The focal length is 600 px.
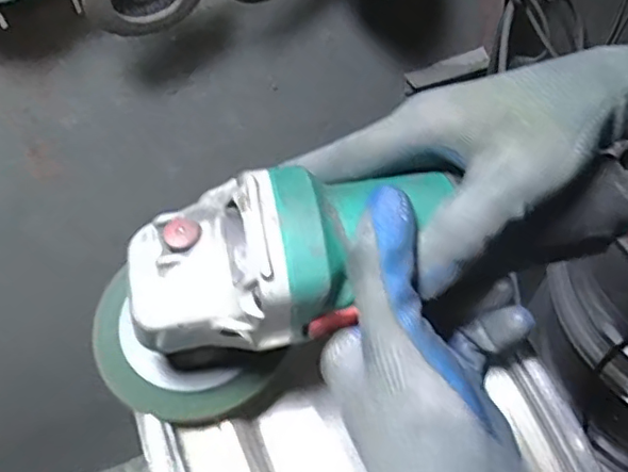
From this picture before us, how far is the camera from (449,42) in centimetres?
77.7

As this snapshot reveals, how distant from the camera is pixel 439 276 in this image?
269 millimetres

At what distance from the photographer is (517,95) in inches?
10.63

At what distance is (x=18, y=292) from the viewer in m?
0.743

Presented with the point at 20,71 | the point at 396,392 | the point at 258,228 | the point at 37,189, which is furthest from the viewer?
the point at 37,189

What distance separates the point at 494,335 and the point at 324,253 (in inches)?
4.01

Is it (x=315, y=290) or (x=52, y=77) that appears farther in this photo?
(x=52, y=77)

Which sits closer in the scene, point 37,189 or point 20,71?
point 20,71

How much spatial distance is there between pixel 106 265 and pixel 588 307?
1.995 ft

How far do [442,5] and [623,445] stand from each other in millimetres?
667

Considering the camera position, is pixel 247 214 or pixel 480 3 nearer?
pixel 247 214

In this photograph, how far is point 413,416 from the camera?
0.234 meters

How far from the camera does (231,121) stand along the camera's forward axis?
693 mm

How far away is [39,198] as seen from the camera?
2.223ft

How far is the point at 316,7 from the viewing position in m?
0.624

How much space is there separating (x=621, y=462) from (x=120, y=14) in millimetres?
868

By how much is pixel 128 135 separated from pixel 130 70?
0.075 m

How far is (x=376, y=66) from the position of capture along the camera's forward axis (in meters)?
0.705

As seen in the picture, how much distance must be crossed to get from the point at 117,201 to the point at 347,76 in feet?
0.957

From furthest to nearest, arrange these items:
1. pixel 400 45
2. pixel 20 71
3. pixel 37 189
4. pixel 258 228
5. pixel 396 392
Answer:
pixel 400 45
pixel 37 189
pixel 20 71
pixel 258 228
pixel 396 392

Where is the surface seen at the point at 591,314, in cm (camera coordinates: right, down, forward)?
(37.4, 10.8, 78.3)

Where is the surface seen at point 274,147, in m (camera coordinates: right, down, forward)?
(-0.045, -0.107, 0.729)

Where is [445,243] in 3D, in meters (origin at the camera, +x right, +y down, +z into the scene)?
(0.058, 0.003, 0.261)
